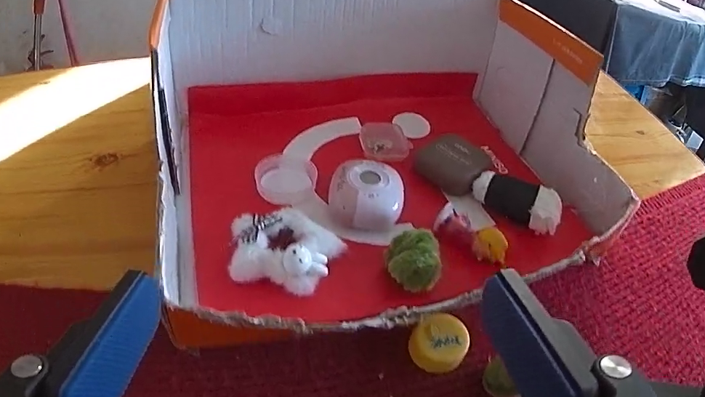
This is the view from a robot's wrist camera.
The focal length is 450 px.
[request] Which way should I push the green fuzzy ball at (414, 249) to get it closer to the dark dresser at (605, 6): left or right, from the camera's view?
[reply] Right
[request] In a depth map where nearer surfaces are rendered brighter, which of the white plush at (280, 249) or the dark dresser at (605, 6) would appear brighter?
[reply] The white plush
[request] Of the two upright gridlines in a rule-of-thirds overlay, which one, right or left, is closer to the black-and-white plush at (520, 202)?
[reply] Right
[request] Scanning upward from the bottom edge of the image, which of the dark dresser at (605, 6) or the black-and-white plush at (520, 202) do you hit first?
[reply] The black-and-white plush
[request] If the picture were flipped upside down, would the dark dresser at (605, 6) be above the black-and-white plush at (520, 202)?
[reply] No
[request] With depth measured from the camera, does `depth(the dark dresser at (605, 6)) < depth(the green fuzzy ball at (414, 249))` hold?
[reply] No
